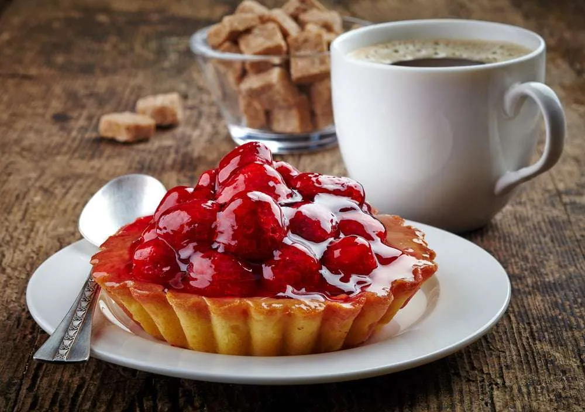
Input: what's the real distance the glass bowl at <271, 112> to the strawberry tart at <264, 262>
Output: approx 23.8 cm
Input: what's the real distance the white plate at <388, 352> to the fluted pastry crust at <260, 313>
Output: approx 4.2 cm
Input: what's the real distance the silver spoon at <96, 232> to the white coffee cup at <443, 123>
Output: approx 14.4 cm
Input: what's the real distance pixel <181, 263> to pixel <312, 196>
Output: approx 5.5 cm
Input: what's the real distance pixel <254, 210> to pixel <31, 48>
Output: approx 47.0 cm
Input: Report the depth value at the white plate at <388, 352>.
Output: 40.0 cm from the camera.
